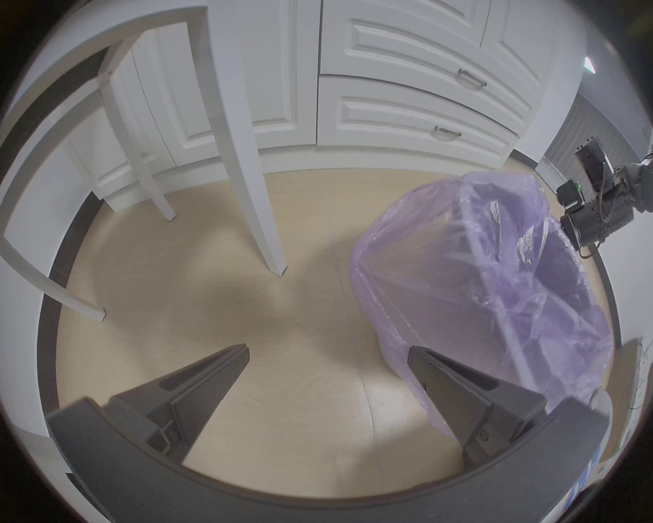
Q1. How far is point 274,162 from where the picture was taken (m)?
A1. Depth: 0.452 meters.

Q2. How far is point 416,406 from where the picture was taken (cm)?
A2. Point 416,406 sits about 21.7 centimeters away.

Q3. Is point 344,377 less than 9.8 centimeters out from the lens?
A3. nope

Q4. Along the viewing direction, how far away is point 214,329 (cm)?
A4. I'd say 26.4 centimeters.

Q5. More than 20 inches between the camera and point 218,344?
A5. nope

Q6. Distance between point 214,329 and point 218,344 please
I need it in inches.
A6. I'd say 1.1 inches.

